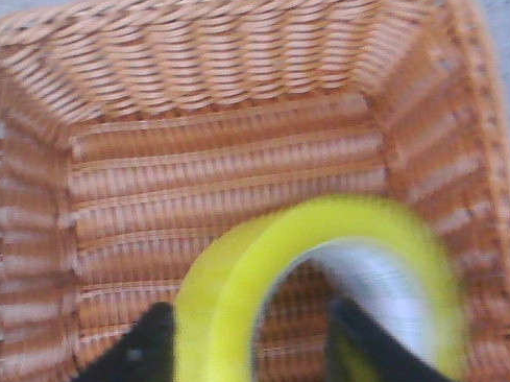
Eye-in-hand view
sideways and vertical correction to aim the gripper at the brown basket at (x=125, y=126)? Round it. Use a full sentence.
The sideways and vertical offset from the gripper's axis to the brown basket is 6 centimeters to the left and 2 centimeters up.
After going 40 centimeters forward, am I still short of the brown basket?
no
